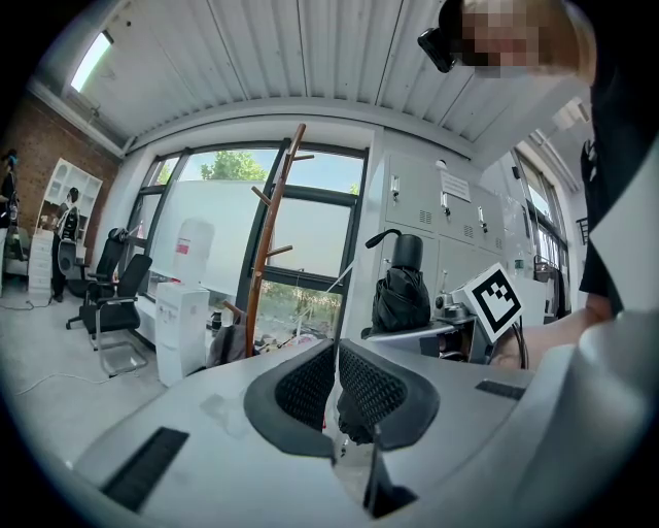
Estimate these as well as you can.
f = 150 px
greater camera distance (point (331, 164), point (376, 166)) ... point (331, 164)
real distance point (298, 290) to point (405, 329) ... 1.38 metres
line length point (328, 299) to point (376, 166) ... 1.26 metres
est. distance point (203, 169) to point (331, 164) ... 1.73 metres
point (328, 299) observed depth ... 1.42 metres
